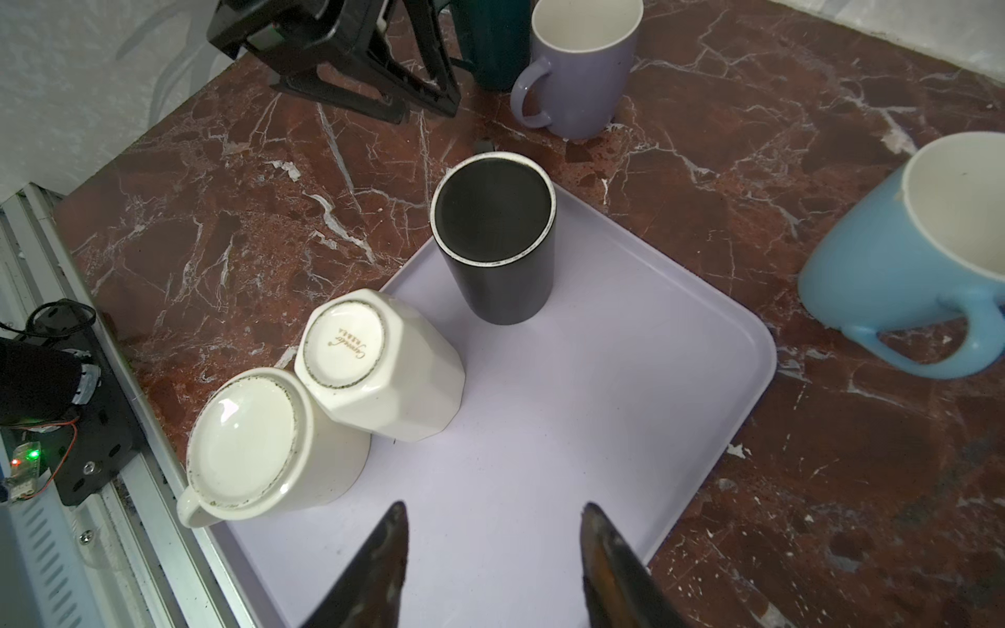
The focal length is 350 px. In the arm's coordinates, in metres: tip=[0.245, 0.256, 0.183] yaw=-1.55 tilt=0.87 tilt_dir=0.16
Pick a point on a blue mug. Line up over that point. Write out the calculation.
Blue mug: pixel (905, 267)
Going straight down, the gripper lands at: (530, 492)
Offset right in the image ≈ 0.205 m
Offset up in the image ≈ 0.107 m
Image right, in the arm's axes = (cos(yaw), sin(yaw)) = (cos(-1.55), sin(-1.55)) = (0.021, -1.000)
Image up, in the arm's axes = (-sin(yaw), cos(yaw)) = (1.000, 0.021)
Move = offset right * image right + offset up * image up = 0.205 * (0.021, -1.000) + 0.107 * (1.000, 0.021) = (0.111, -0.203) m
Target = tip + move = (0.245, 0.256) + (0.111, -0.203) = (0.356, 0.053) m
Distance to move = sqrt(0.111^2 + (-0.203)^2) = 0.231 m
Lined up before the move (within 0.02 m)? 0.231 >= 0.02, so no
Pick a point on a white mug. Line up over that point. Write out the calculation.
White mug: pixel (270, 459)
Going straight down, the gripper lands at: (530, 492)
Offset right in the image ≈ -0.144 m
Offset up in the image ≈ 0.016 m
Image right, in the arm's axes = (cos(yaw), sin(yaw)) = (cos(-1.55), sin(-1.55)) = (0.021, -1.000)
Image up, in the arm's axes = (-sin(yaw), cos(yaw)) = (1.000, 0.021)
Move = offset right * image right + offset up * image up = -0.144 * (0.021, -1.000) + 0.016 * (1.000, 0.021) = (0.013, 0.144) m
Target = tip + move = (0.245, 0.256) + (0.013, 0.144) = (0.258, 0.400) m
Distance to move = sqrt(0.013^2 + 0.144^2) = 0.145 m
Lined up before the move (within 0.02 m)? 0.145 >= 0.02, so no
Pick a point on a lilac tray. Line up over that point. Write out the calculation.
Lilac tray: pixel (612, 393)
Going straight down, the gripper lands at: (530, 492)
Offset right in the image ≈ 0.063 m
Offset up in the image ≈ 0.064 m
Image right, in the arm's axes = (cos(yaw), sin(yaw)) = (cos(-1.55), sin(-1.55)) = (0.021, -1.000)
Image up, in the arm's axes = (-sin(yaw), cos(yaw)) = (1.000, 0.021)
Move = offset right * image right + offset up * image up = 0.063 * (0.021, -1.000) + 0.064 * (1.000, 0.021) = (0.065, -0.062) m
Target = tip + move = (0.245, 0.256) + (0.065, -0.062) = (0.310, 0.194) m
Distance to move = sqrt(0.065^2 + (-0.062)^2) = 0.090 m
Lined up before the move (within 0.02 m)? 0.090 >= 0.02, so no
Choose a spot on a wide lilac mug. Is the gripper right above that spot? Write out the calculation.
Wide lilac mug: pixel (584, 33)
Going straight down, the gripper lands at: (530, 492)
Offset right in the image ≈ 0.065 m
Offset up in the image ≈ 0.363 m
Image right, in the arm's axes = (cos(yaw), sin(yaw)) = (cos(-1.55), sin(-1.55)) = (0.021, -1.000)
Image up, in the arm's axes = (-sin(yaw), cos(yaw)) = (1.000, 0.021)
Move = offset right * image right + offset up * image up = 0.065 * (0.021, -1.000) + 0.363 * (1.000, 0.021) = (0.364, -0.057) m
Target = tip + move = (0.245, 0.256) + (0.364, -0.057) = (0.609, 0.199) m
Distance to move = sqrt(0.364^2 + (-0.057)^2) = 0.368 m
Lined up (within 0.02 m)? 0.368 >= 0.02, so no
